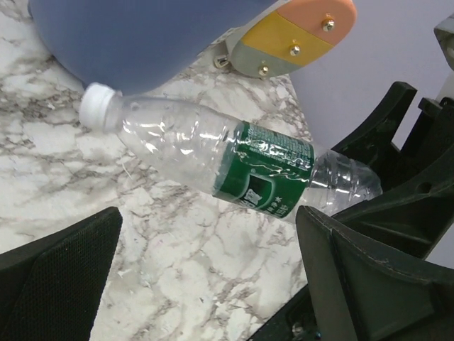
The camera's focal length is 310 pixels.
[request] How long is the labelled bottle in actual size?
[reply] Around 204 mm.
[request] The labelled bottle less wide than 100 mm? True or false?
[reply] True.
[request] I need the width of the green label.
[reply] Around 55 mm.
